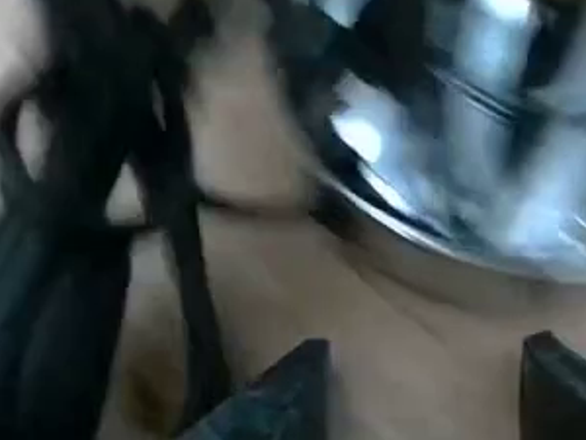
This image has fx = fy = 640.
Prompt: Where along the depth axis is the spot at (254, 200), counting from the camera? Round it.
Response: about 12 cm

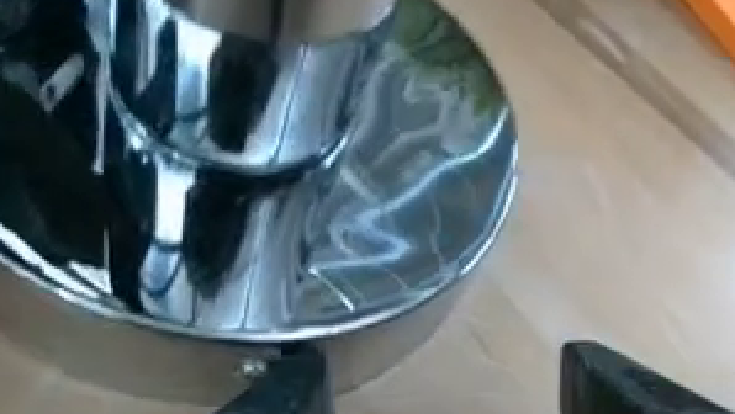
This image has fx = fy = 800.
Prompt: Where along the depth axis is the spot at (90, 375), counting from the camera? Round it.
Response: about 11 cm

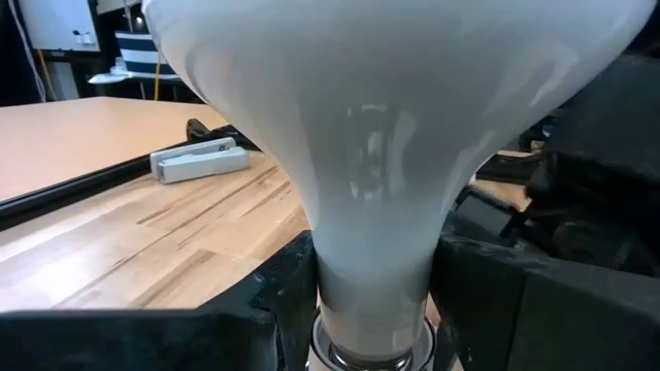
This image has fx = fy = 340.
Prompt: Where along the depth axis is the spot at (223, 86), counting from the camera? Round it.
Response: about 6 cm

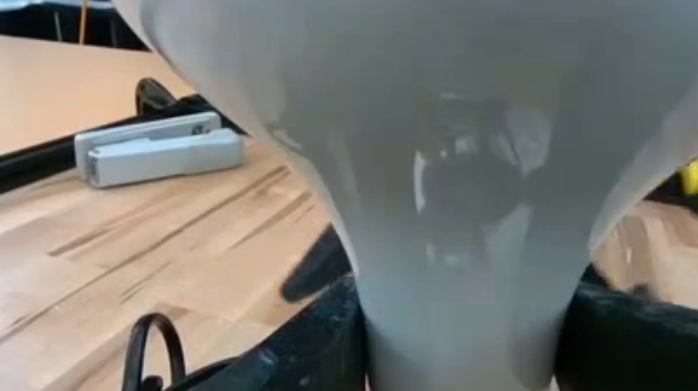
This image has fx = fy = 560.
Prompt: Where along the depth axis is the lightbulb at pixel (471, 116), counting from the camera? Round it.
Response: about 6 cm

